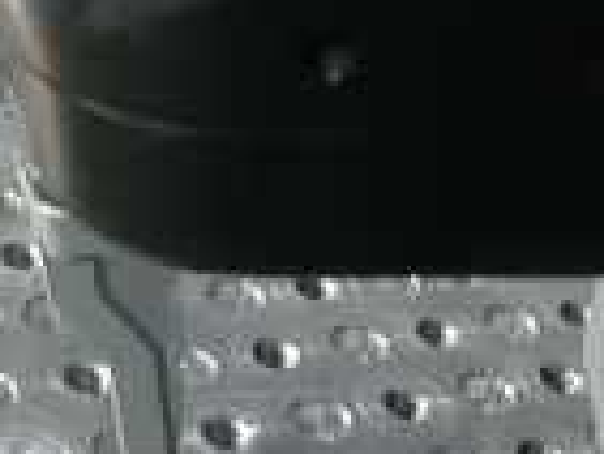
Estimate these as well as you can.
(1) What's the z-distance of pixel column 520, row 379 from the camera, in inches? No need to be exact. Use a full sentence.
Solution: The range from the camera to pixel column 520, row 379 is 8 inches.
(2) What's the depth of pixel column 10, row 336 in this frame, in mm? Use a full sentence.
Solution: The camera is separated from pixel column 10, row 336 by 175 millimetres.
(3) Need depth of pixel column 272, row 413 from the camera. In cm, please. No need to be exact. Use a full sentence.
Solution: Seen from the camera, pixel column 272, row 413 lies at a depth of 17 centimetres.
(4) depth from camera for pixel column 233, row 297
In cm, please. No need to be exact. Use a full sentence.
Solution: In this image, the depth of pixel column 233, row 297 is roughly 20 centimetres.
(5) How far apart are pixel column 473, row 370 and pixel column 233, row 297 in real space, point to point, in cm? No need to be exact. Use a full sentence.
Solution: In the real scene, pixel column 473, row 370 and pixel column 233, row 297 are separated by 4 centimetres, point to point.
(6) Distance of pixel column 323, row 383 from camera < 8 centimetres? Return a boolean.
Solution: False
